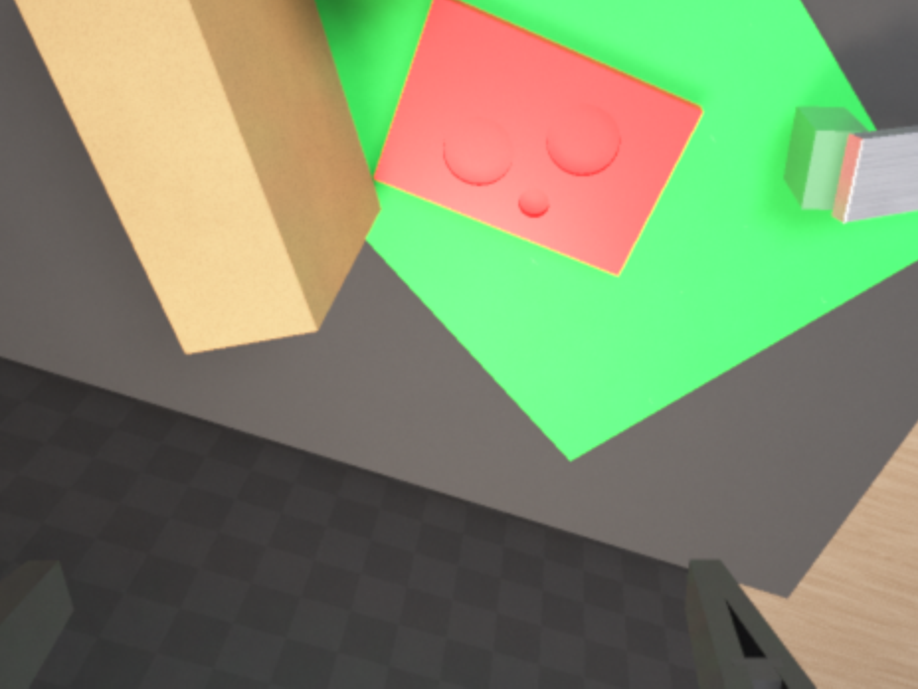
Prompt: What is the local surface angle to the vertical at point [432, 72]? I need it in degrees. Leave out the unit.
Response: 90

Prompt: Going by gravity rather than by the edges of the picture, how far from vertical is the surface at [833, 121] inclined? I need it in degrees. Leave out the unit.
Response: 1

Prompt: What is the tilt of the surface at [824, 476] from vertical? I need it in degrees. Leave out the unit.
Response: 90

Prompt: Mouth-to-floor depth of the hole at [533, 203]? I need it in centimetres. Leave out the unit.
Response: 0.8

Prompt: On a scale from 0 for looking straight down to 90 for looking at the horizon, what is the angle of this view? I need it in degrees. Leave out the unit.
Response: 31

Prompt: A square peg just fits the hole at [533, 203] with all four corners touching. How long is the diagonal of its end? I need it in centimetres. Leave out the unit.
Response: 2.4

